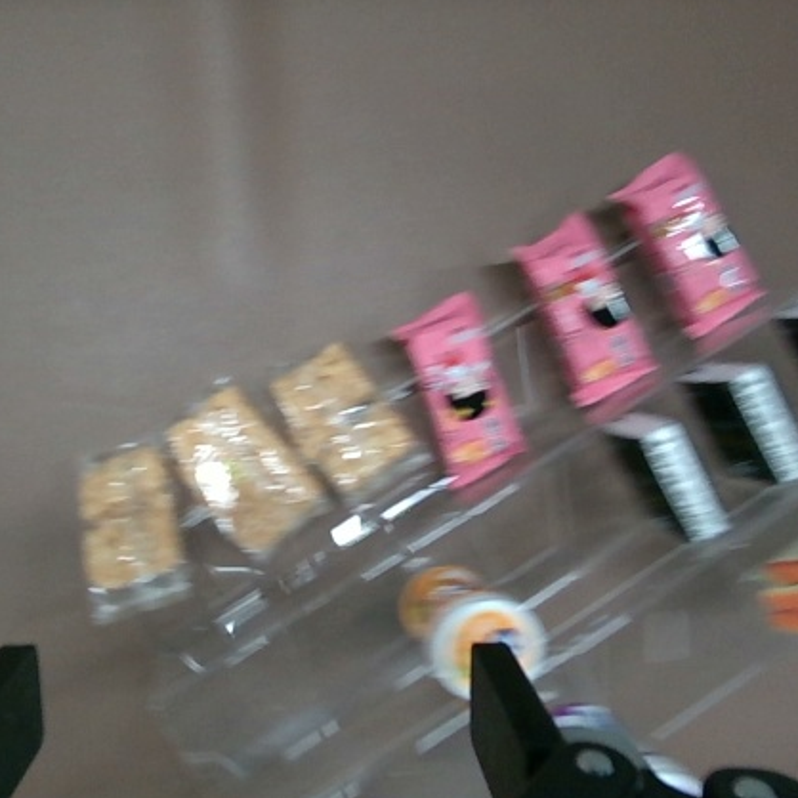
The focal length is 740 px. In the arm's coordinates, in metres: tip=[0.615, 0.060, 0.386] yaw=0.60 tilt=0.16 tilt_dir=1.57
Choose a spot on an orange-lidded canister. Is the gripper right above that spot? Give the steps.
Orange-lidded canister: pixel (468, 629)
Going straight down, the gripper lands at: (252, 476)
Offset right in the image ~ 0.112 m
Offset up in the image ~ -0.070 m
Image right, in the arm's axes = (cos(yaw), sin(yaw)) = (cos(0.60), sin(0.60)) = (0.825, 0.565)
Image up, in the arm's axes = (-sin(yaw), cos(yaw)) = (-0.565, 0.825)
Move = offset right * image right + offset up * image up = 0.112 * (0.825, 0.565) + (-0.070) * (-0.565, 0.825) = (0.132, 0.006) m
Target = tip + move = (0.615, 0.060) + (0.132, 0.006) = (0.747, 0.066) m
Length of the move = sqrt(0.132**2 + 0.006**2) = 0.132 m
Lined up (within 0.02 m)? 0.132 >= 0.02, so no
